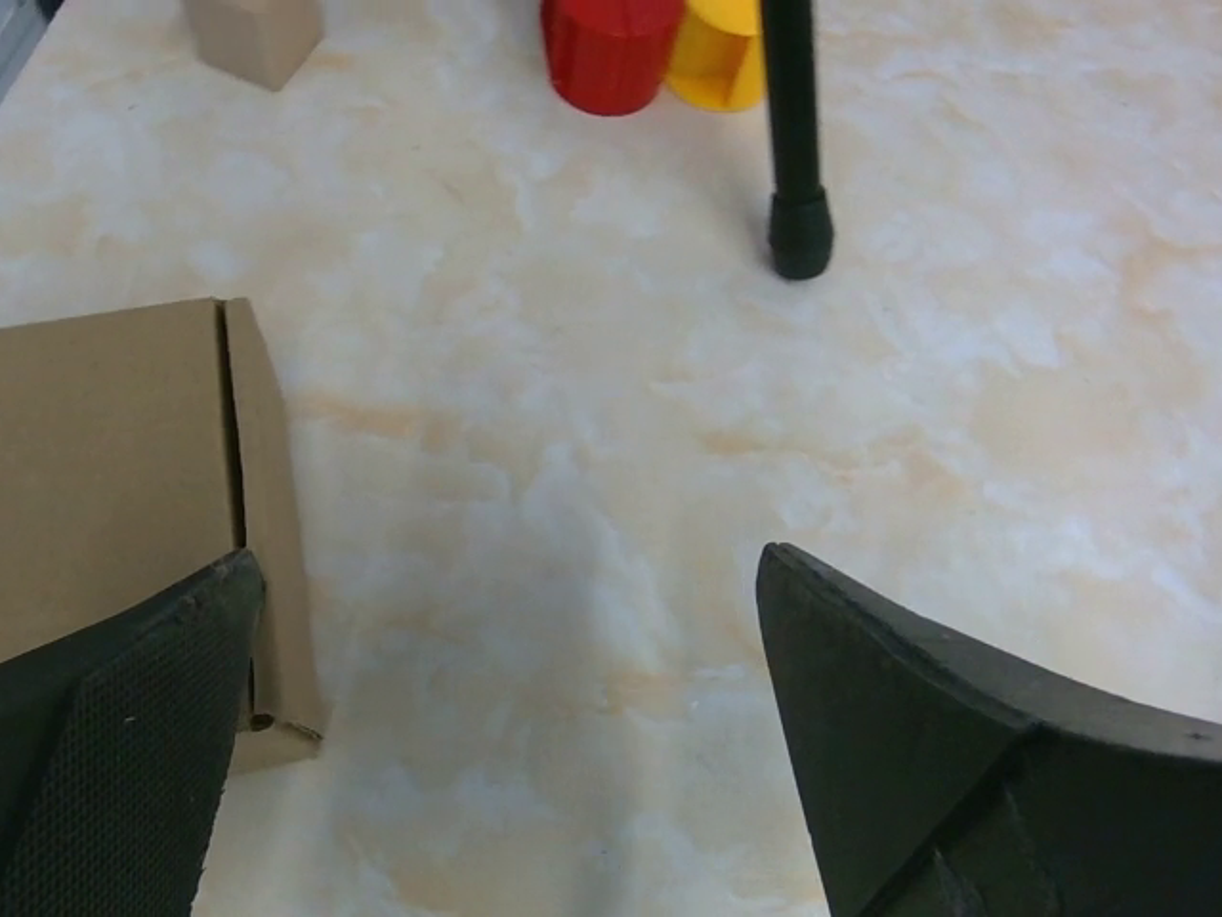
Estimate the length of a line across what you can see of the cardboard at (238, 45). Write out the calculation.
Real size: about 3.8 cm
Opposite edges: (197, 45), (314, 45)
Size in pixels = 314 - 197 = 117 px
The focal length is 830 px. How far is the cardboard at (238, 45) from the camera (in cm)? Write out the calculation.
Depth = focal length * real size / size in pixels = 830 * 3.8 / 117 = 27.0 cm
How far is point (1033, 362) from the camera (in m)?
0.24
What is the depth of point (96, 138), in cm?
26.0
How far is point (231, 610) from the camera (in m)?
0.13
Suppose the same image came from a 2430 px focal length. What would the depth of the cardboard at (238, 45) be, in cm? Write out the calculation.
Depth = focal length * real size / size in pixels = 2430 * 3.8 / 117 = 78.9 cm
